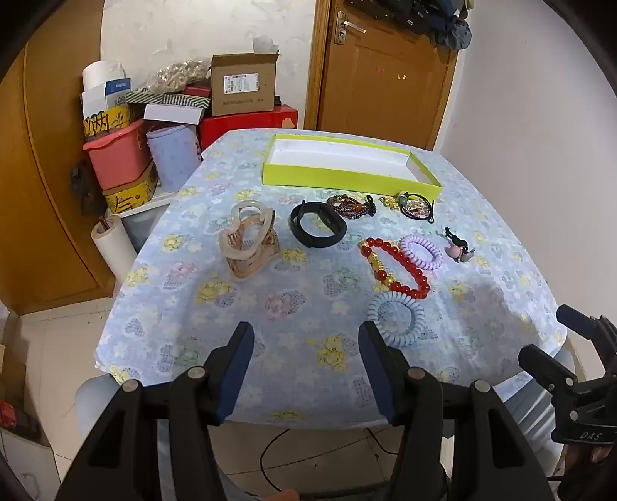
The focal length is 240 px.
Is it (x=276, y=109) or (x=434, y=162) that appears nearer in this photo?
(x=434, y=162)

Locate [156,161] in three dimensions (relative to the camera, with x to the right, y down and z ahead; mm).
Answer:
(-541, -376, 683)

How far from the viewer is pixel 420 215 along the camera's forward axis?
0.996 feet

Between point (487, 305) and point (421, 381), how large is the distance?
21.1 centimetres

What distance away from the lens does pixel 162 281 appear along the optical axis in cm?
19.4

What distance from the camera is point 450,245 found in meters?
0.269

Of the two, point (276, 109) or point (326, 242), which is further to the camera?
point (276, 109)

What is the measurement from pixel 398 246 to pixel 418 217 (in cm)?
8.7

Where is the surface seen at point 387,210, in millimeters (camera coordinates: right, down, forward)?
(112, -74, 304)

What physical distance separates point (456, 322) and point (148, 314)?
28.1cm

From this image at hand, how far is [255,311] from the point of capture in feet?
0.607

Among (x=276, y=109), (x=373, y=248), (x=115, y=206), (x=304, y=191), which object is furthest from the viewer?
(x=276, y=109)

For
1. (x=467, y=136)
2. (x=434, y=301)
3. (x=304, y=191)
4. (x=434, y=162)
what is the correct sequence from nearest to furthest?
(x=434, y=301), (x=304, y=191), (x=434, y=162), (x=467, y=136)

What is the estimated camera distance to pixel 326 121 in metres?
0.994

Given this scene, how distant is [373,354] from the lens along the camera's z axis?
3.64 inches

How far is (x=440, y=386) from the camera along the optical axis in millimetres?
65

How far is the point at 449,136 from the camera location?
1192 mm

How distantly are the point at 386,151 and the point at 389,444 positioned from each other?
0.713 metres

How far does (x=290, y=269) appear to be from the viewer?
0.218 meters

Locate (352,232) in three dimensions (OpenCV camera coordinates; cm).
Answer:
(5.3, -3.6, 26.3)

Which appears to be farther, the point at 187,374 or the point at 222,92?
the point at 222,92

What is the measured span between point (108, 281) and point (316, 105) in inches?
46.21

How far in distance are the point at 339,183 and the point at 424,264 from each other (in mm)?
165
